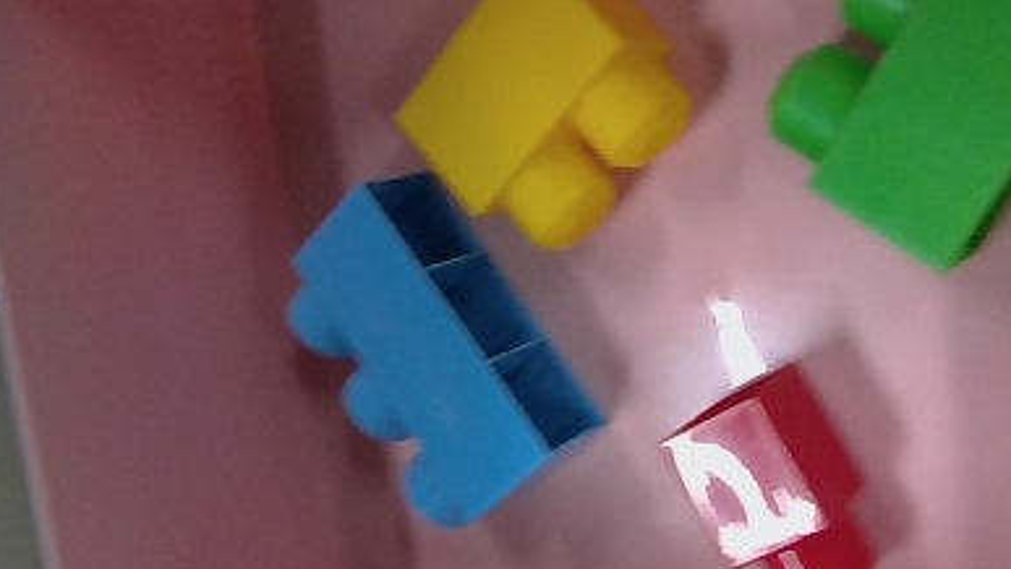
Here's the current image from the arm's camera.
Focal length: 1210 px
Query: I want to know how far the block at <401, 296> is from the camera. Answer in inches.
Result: 13.4 inches
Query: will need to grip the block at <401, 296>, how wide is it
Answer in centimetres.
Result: 6.0 centimetres
